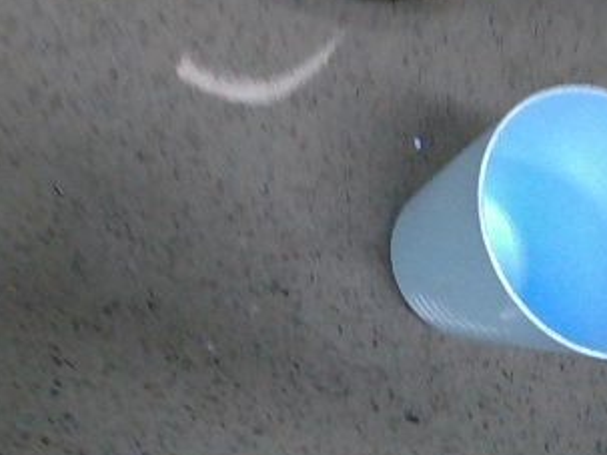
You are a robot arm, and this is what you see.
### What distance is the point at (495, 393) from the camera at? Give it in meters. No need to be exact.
0.30

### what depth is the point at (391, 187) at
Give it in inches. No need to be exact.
12

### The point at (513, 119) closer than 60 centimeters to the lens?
yes

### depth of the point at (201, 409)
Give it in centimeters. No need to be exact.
27

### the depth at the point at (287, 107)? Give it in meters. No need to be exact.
0.30

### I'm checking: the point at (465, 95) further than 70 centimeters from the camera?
no

